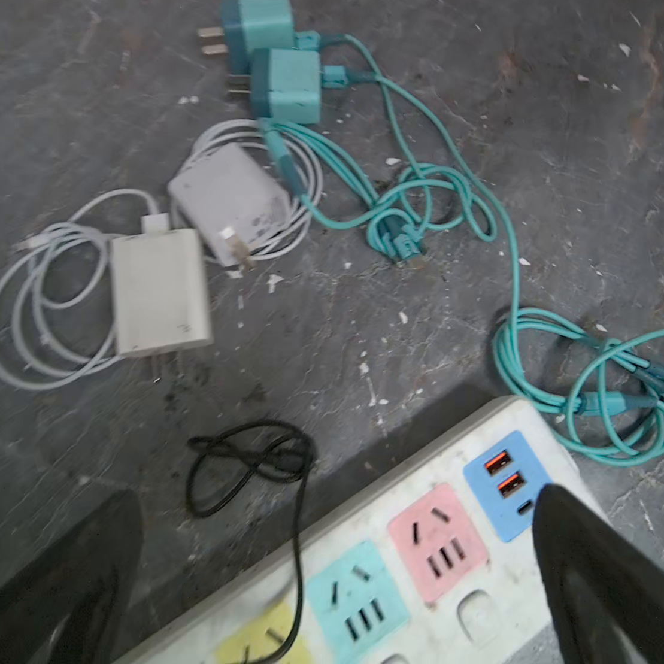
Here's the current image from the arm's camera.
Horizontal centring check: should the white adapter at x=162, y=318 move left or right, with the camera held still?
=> Right
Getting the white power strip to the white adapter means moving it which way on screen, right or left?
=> Left
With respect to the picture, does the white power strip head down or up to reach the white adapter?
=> Up
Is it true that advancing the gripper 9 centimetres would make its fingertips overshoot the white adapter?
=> No
